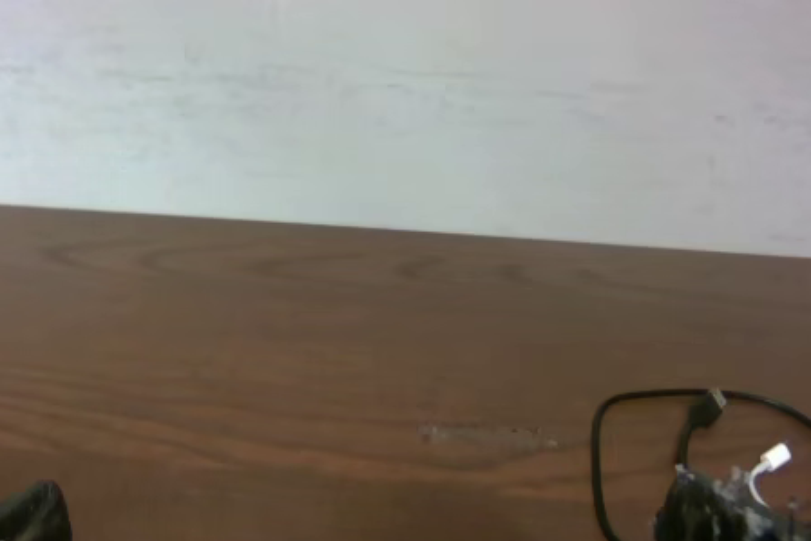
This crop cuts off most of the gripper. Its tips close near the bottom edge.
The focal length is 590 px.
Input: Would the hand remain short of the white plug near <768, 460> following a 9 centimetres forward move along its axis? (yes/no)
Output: Yes.
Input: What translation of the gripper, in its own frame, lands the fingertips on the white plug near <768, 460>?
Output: 24.3 centimetres right, 14.4 centimetres down, 20.8 centimetres forward.
